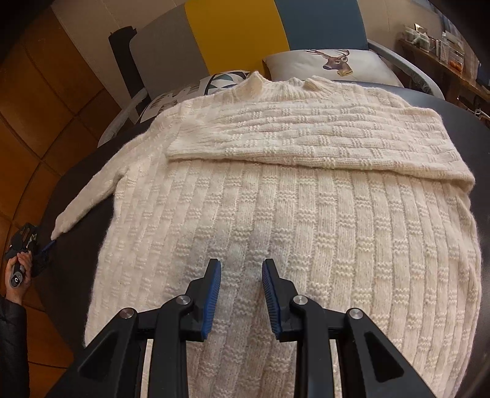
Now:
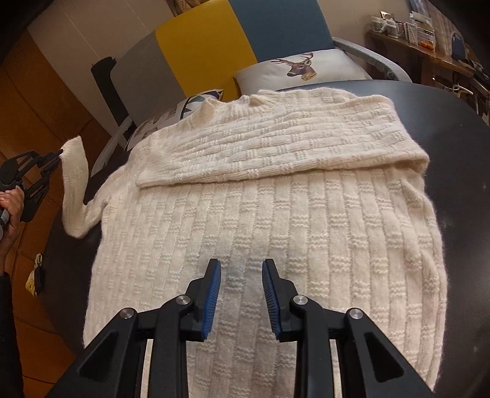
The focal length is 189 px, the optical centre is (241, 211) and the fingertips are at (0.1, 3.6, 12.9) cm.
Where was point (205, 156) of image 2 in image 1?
[263, 132]
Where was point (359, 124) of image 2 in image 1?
[419, 134]
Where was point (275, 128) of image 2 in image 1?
[342, 118]
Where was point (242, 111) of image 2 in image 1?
[297, 93]
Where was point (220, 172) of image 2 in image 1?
[290, 153]
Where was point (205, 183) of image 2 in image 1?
[266, 164]
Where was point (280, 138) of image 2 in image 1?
[352, 130]
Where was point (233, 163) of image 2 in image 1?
[305, 147]
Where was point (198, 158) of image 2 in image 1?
[254, 133]
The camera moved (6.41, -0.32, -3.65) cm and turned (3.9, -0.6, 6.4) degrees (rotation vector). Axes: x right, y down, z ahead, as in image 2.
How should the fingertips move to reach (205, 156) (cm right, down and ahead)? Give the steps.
Same point in image 1: (263, 132)
Lens distortion: small
Corrected for the turn = (263, 132) rotated by (-3.9, 0.6, -6.4) degrees = (256, 145)
Shift in x = 256 - 205 = 51 px
Pixels from centre = 256 - 241 = 15 px
Depth = (focal length × move right - pixels from centre × move ahead) / shift = (189 × 6.41 - 15 × (-3.65)) / 51 = (1211.49 - (-54.75)) / 51 = 1266.24 / 51 = 24.8 cm
Right of the camera ≈ -4.9 cm
Down from the camera ≈ -7.6 cm
From the fingertips = (right, down, depth) - fingertips = (-4.9, -7.6, 24.8) - (0.1, 3.6, 12.9) = (-5.0, -11.2, 11.9) cm
If I closed now, would that point be between the fingertips? no
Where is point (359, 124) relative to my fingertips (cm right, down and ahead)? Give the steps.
Same point in image 1: (419, 134)
Lens distortion: too large to triangulate
Depth by eye ≈ 17.5 cm
Right of the camera ≈ 14.1 cm
Down from the camera ≈ -10.5 cm
From the fingertips = (right, down, depth) - fingertips = (14.1, -10.5, 17.5) - (0.1, 3.6, 12.9) = (14.0, -14.1, 4.6) cm
If I closed now, would that point be between the fingertips? no
